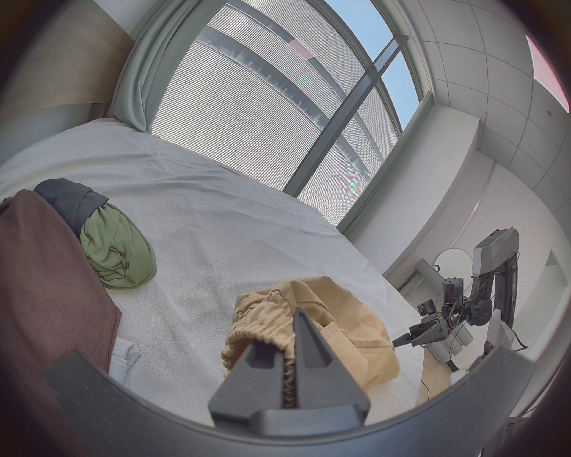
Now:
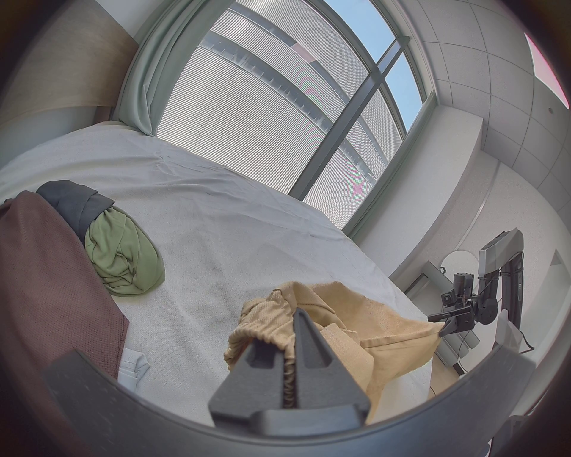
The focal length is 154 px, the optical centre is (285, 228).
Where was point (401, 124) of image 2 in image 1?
[397, 122]
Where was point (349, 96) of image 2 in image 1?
[345, 93]
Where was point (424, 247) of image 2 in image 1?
[418, 244]
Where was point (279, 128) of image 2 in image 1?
[274, 125]
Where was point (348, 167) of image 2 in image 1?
[344, 164]
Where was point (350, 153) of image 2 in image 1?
[347, 150]
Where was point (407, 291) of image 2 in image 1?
[400, 288]
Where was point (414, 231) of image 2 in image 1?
[408, 229]
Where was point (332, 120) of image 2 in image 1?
[328, 117]
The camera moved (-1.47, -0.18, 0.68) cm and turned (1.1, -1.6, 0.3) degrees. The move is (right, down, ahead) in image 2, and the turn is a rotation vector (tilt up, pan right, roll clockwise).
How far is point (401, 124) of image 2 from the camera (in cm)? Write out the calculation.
Same point in image 1: (397, 122)
Lens distortion: too large to triangulate
Estimated depth ≈ 151.6 cm
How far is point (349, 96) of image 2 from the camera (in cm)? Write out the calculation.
Same point in image 1: (345, 93)
Lens distortion: too large to triangulate
Estimated depth ≈ 116.9 cm
